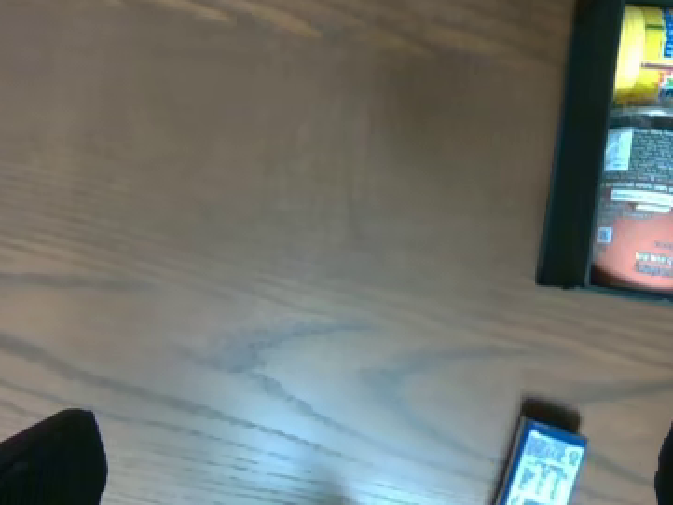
1. In this wrist camera shot, should the container at pixel 655,159 be moved to the right or to the left to line up with the gripper?
a: left
b: right
a
2. If the gripper moves 450 mm straight forward, do its fingertips undershoot the position level with the container at pixel 655,159?
a: No
b: Yes
a
